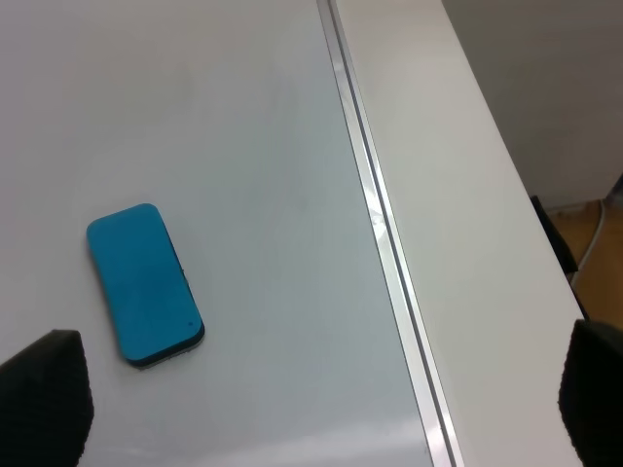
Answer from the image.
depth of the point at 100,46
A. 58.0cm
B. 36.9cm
A
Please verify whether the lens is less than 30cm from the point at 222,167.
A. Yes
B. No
B
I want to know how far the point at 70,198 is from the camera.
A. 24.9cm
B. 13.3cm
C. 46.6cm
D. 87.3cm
C
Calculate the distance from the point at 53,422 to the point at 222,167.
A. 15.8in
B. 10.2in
A
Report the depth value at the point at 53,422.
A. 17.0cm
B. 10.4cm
B
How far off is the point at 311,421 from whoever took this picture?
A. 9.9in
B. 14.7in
B
